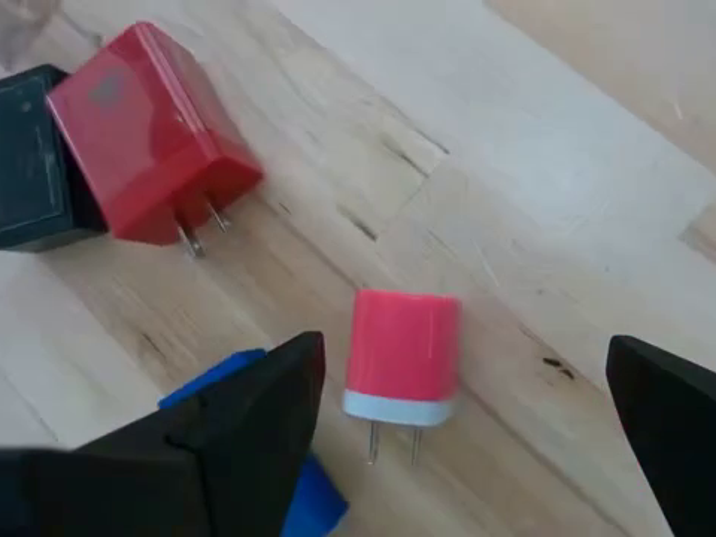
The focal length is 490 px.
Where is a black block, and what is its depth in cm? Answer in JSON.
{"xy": [27, 154], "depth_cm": 17.3}
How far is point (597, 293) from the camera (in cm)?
14.8
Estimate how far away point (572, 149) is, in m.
0.151
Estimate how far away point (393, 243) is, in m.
0.161
